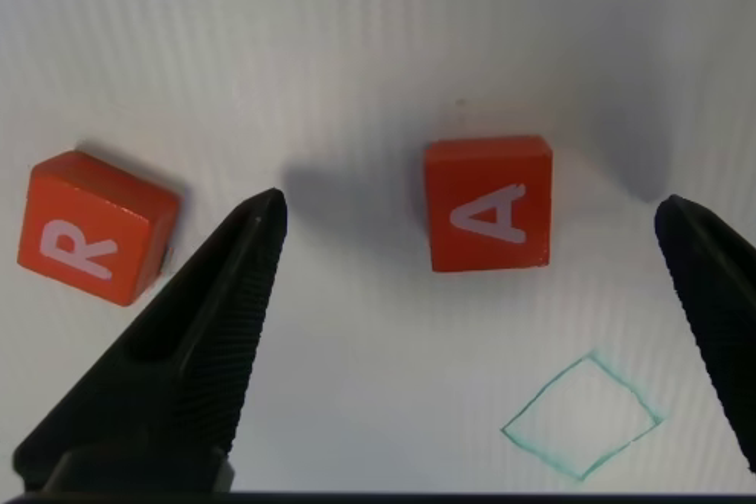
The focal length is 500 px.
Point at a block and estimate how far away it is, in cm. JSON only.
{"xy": [100, 216], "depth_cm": 11.8}
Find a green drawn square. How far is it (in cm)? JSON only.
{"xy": [555, 460], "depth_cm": 17.2}
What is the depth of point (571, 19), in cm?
11.1
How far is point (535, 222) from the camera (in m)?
0.116
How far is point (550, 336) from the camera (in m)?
0.149
